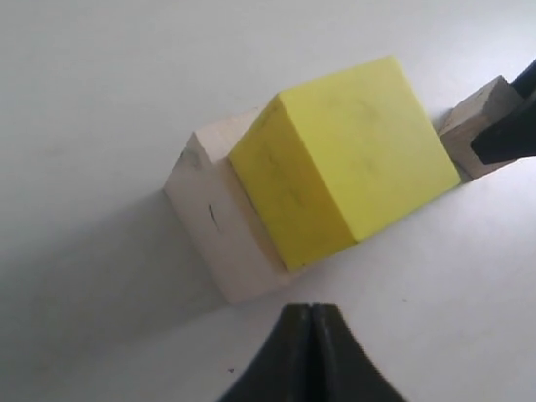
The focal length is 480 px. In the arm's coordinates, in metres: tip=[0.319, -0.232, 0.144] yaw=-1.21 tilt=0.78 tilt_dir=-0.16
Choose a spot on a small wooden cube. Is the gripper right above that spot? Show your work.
Small wooden cube: pixel (207, 194)
Where the gripper would land: (177, 350)
Gap right in the image ≈ -0.004 m
Gap up in the image ≈ 0.072 m
Image right, in the arm's axes = (cos(yaw), sin(yaw)) = (cos(-1.21), sin(-1.21)) = (0.353, -0.936)
Image up, in the arm's axes = (-sin(yaw), cos(yaw)) = (0.936, 0.353)
Move = gap right × image right + gap up × image up = -0.004 × (0.353, -0.936) + 0.072 × (0.936, 0.353) = (0.066, 0.029) m
Goal = tip + move = (0.319, -0.232) + (0.066, 0.029) = (0.385, -0.203) m
Length of the move = √(0.066² + 0.029²) = 0.072 m
Lined up (within 0.02 m)? 0.072 ≥ 0.02, so no
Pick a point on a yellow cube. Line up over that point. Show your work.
Yellow cube: pixel (343, 155)
Where the gripper would land: (177, 350)
Gap right in the image ≈ 0.023 m
Gap up in the image ≈ 0.065 m
Image right, in the arm's axes = (cos(yaw), sin(yaw)) = (cos(-1.21), sin(-1.21)) = (0.353, -0.936)
Image up, in the arm's axes = (-sin(yaw), cos(yaw)) = (0.936, 0.353)
Move = gap right × image right + gap up × image up = 0.023 × (0.353, -0.936) + 0.065 × (0.936, 0.353) = (0.069, 0.001) m
Goal = tip + move = (0.319, -0.232) + (0.069, 0.001) = (0.388, -0.231) m
Length of the move = √(0.069² + 0.001²) = 0.069 m
Lined up before the move (within 0.02 m)? 0.069 ≥ 0.02, so no
